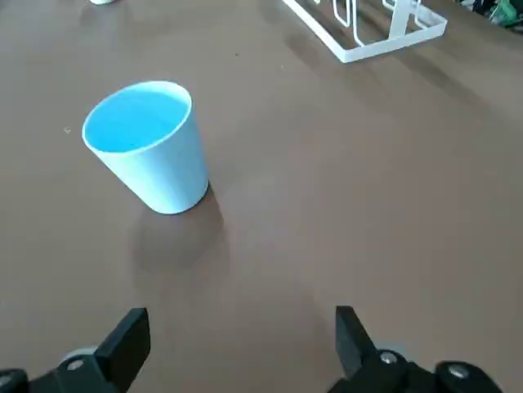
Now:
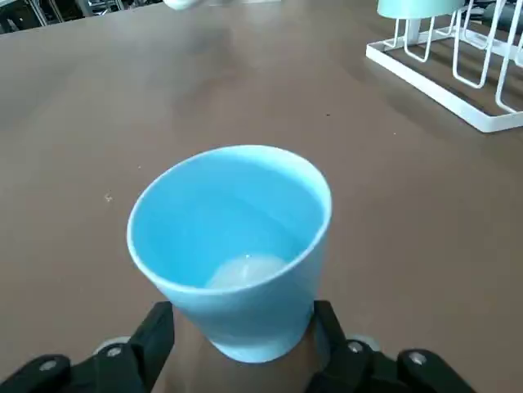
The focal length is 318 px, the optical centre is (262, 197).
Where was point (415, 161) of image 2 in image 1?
[290, 87]
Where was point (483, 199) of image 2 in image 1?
[325, 110]
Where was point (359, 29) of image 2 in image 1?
out of view
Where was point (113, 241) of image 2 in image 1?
[75, 158]
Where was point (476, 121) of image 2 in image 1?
[339, 54]
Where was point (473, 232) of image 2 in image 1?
[311, 132]
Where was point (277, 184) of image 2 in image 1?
[166, 104]
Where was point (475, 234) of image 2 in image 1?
[311, 133]
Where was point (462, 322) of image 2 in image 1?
[286, 181]
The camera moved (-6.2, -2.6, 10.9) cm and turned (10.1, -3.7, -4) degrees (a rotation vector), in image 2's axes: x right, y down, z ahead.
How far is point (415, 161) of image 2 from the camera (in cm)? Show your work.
Same point in image 1: (290, 87)
Lens distortion: small
With the camera's turn undone = (290, 87) rotated by (-10.1, 3.7, 4) degrees = (315, 149)
Shift in x = 315 − 415 = -100 px
Pixels from centre = 315 − 262 = 53 px
Depth = (focal length × move right − pixels from centre × move ahead) ÷ shift = (318 × (-6.2) − 53 × 10.9) ÷ (-100) = (-1971.6 − 577.7) ÷ (-100) = -2549.3 ÷ (-100) = 25.5 cm
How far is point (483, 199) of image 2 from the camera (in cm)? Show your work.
Same point in image 1: (325, 110)
Lens distortion: small
With the camera's turn undone = (325, 110) rotated by (-10.1, 3.7, 4) degrees = (348, 172)
Shift in x = 348 − 483 = -135 px
Pixels from centre = 348 − 262 = 86 px
Depth = (focal length × move right − pixels from centre × move ahead) ÷ shift = (318 × (-6.2) − 86 × 10.9) ÷ (-135) = (-1971.6 − 937.4) ÷ (-135) = -2909 ÷ (-135) = 21.5 cm
